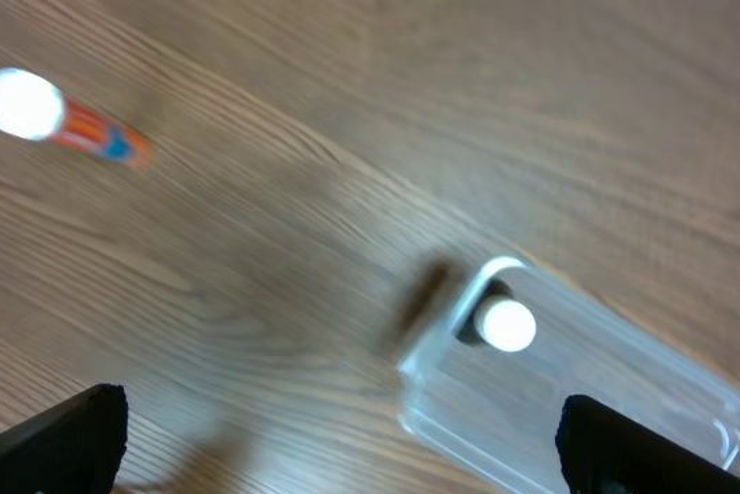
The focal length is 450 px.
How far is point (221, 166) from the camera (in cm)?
37.2
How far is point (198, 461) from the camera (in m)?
0.38
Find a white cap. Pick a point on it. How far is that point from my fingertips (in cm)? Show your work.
Where the fingertips would meet: at (337, 412), depth ≈ 9.5 cm
White cap: at (22, 102), depth ≈ 23.1 cm
Forward = object depth - fingertip depth = 23.1 - 9.5 = 13.6 cm
Right of the fingertips ≈ -16.4 cm
Down from the fingertips ≈ -11.1 cm
Distance = sqrt(forward^2 + right^2 + down^2) = sqrt(13.6^2 + (-16.4)^2 + (-11.1)^2) = 24.0 cm
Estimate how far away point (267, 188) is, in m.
0.37
